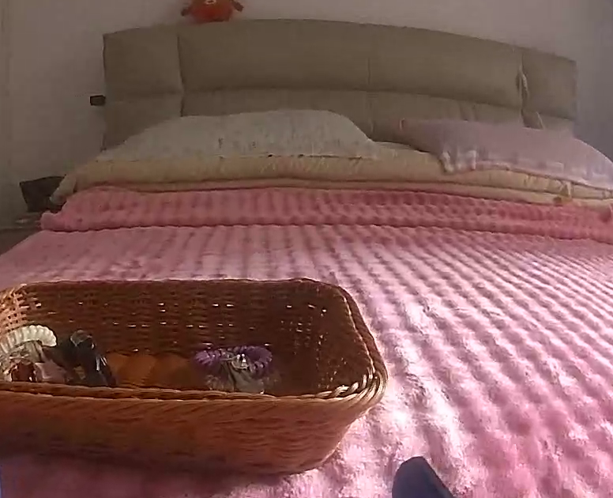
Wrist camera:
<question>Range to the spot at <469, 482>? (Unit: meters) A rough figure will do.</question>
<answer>0.25</answer>
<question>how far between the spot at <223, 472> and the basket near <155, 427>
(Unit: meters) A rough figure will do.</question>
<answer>0.05</answer>
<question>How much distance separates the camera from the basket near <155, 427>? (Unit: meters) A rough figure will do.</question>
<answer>0.22</answer>
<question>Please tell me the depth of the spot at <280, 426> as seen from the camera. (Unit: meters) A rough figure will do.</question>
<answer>0.22</answer>
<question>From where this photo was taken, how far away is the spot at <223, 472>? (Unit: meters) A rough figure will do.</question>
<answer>0.25</answer>
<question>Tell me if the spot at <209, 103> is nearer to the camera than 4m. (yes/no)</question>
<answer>Yes</answer>
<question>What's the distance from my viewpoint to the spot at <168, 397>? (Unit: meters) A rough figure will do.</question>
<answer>0.21</answer>
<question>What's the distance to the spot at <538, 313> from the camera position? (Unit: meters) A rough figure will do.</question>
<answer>0.52</answer>
